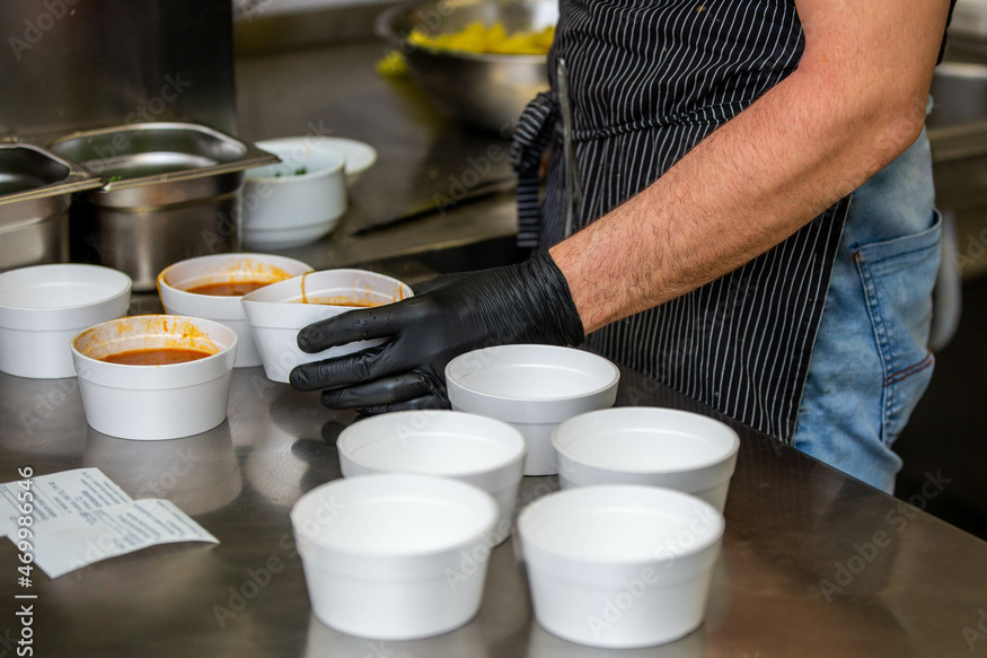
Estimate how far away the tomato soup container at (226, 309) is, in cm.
200.0
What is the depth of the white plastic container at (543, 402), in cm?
180.7
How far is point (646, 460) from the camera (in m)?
1.72
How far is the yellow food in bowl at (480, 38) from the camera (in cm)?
280.5
